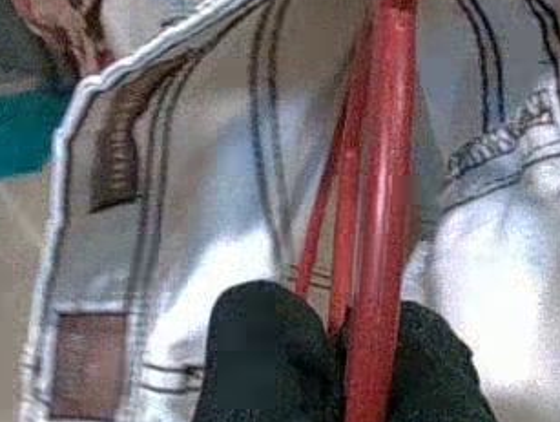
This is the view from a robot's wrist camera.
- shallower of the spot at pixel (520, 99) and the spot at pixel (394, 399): the spot at pixel (394, 399)
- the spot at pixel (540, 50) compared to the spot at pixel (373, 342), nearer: the spot at pixel (373, 342)
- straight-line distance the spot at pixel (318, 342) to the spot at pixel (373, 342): 0.3 inches
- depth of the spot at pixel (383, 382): 2.7 inches
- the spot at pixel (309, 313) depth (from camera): 3.2 inches
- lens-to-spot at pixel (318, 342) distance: 3.0 inches
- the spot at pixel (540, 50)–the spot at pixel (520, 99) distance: 0.4 inches
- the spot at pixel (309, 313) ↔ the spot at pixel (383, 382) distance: 0.5 inches
